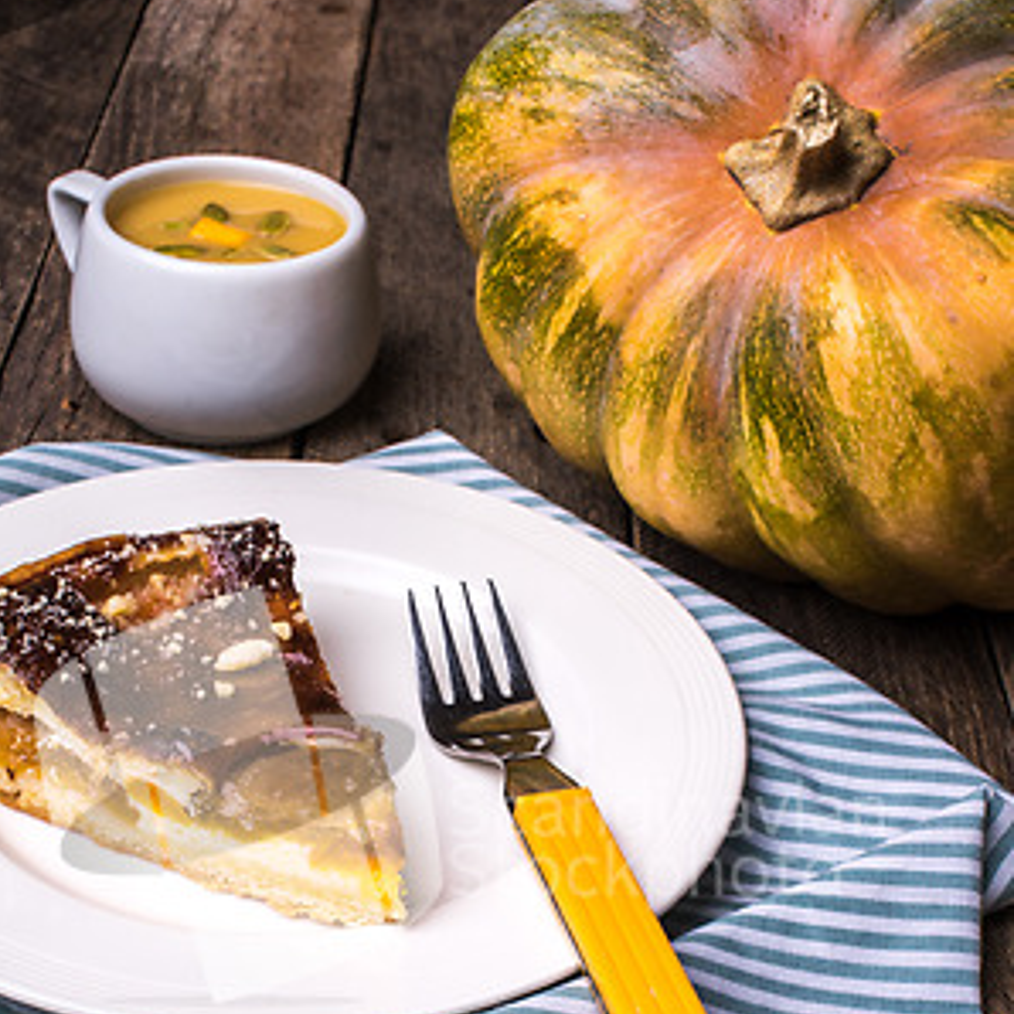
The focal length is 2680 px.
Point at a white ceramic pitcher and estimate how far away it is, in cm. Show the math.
Pixel: (216, 311)
Opposite edges: (66, 260), (372, 358)
Apparent size = sqrt((372 - 66)^2 + (358 - 260)^2) = 321 px
True size: about 11.0 cm
Distance from the camera = focal length * true size / apparent size = 2680 * 11.0 / 321 = 91.8 cm
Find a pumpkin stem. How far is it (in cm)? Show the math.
Pixel: (811, 158)
Opposite edges: (746, 195), (876, 120)
Apparent size = sqrt((876 - 746)^2 + (195 - 120)^2) = 150 px
True size: about 4.5 cm
Distance from the camera = focal length * true size / apparent size = 2680 * 4.5 / 150 = 80.4 cm
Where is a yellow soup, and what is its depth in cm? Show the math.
Pixel: (226, 222)
Opposite edges: (113, 216), (345, 226)
Apparent size = sqrt((345 - 113)^2 + (226 - 216)^2) = 232 px
True size: about 8.1 cm
Distance from the camera = focal length * true size / apparent size = 2680 * 8.1 / 232 = 93.6 cm
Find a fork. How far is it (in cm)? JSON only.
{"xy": [600, 903], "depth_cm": 69.4}
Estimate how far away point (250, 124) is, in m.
1.163
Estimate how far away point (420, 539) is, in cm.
85.9
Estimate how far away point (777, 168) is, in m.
0.804
